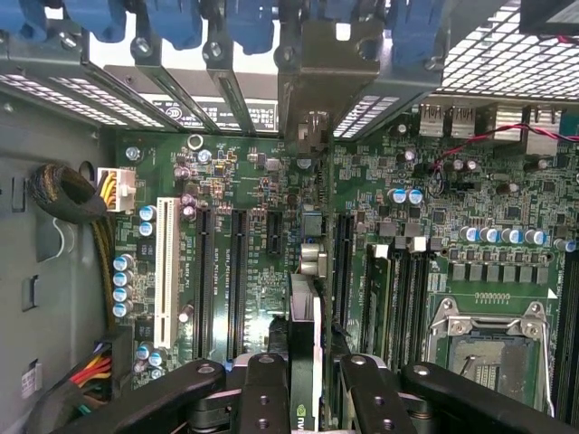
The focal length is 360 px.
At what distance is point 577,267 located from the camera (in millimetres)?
216

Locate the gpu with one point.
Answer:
(305, 312)

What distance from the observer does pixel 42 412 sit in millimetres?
153

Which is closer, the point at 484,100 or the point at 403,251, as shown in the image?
the point at 484,100

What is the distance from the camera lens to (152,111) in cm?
16.0

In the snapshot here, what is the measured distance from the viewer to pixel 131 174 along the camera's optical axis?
0.661ft

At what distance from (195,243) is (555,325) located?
0.229 m

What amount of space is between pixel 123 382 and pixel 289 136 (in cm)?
16.6

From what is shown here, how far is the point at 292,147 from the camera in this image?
7.88 inches

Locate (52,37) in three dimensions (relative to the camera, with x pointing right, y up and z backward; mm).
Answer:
(-65, 51, -97)

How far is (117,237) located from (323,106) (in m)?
0.147

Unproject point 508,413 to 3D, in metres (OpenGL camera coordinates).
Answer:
(0.049, -0.043, -0.078)

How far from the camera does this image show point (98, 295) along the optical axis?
207 mm

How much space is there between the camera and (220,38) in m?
0.097

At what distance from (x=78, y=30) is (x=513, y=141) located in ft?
0.654

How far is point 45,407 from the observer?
0.155 m

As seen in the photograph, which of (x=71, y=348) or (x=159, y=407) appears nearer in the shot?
(x=159, y=407)

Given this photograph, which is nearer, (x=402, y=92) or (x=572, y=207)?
(x=402, y=92)
